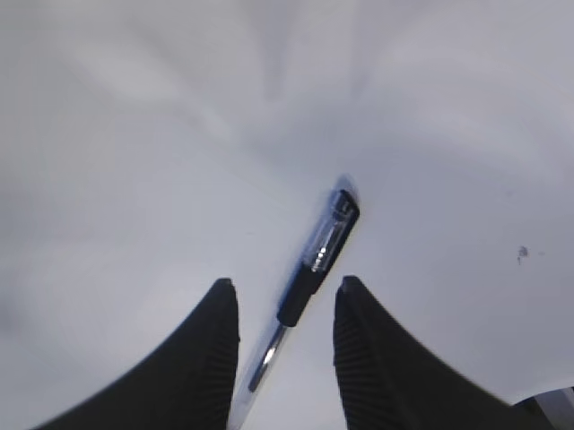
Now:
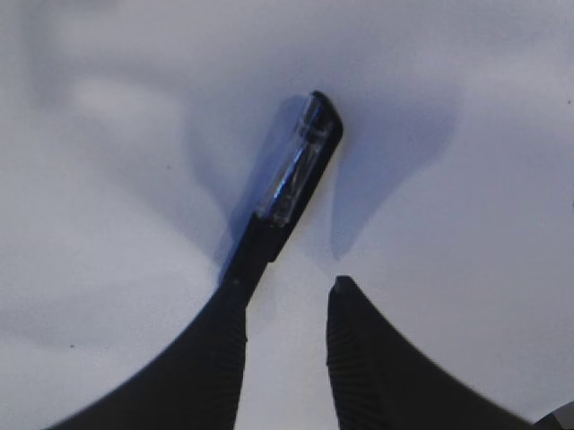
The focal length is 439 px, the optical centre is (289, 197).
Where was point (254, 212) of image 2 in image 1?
[301, 262]
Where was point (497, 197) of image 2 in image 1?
[462, 253]
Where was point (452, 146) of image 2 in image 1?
[431, 221]
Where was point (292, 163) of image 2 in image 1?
[327, 233]
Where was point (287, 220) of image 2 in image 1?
[324, 269]
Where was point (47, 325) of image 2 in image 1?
[164, 332]
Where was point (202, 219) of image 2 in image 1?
[267, 265]
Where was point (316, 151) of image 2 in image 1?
[342, 226]
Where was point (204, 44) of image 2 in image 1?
[275, 162]
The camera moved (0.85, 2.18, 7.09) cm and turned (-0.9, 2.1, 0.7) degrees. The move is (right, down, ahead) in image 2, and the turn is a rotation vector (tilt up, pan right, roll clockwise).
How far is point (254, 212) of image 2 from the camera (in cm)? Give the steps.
Match in image 1: (301, 262)
Lens distortion: small
Without the rotation = (301, 262) rotated by (0.9, -2.1, -0.7) degrees = (286, 255)
Shift in y = 255 - 212 = 43 px
Pixels from centre = 255 - 197 = 58 px
Depth = (focal length * move down - pixels from centre * move ahead) / shift = (439 * 2.18 - 58 * 7.09) / 43 = (957.02 - 411.22) / 43 = 545.8 / 43 = 12.7 cm
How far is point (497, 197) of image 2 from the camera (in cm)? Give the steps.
Match in image 1: (462, 253)
Lens distortion: small
Without the rotation = (462, 253) rotated by (0.9, -2.1, -0.7) degrees = (444, 243)
Shift in x = 444 - 497 = -53 px
Pixels from centre = 444 - 289 = 155 px
Depth = (focal length * move right - pixels from centre * move ahead) / shift = (439 * 0.85 - 155 * 7.09) / (-53) = (373.15 - 1098.95) / (-53) = -725.8 / (-53) = 13.7 cm
